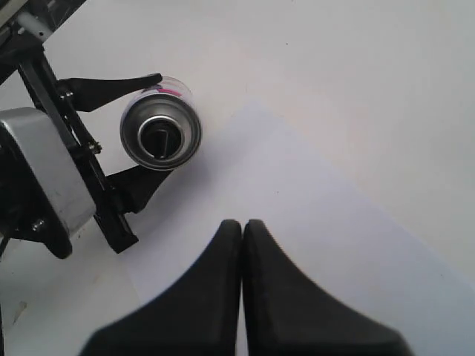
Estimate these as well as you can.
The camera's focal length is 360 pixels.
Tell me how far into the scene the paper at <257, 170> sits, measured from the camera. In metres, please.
~0.377 m
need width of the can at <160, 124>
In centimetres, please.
~5.9 cm
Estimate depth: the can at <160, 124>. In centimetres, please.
~25.3 cm
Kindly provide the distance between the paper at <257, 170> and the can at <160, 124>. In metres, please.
~0.149 m
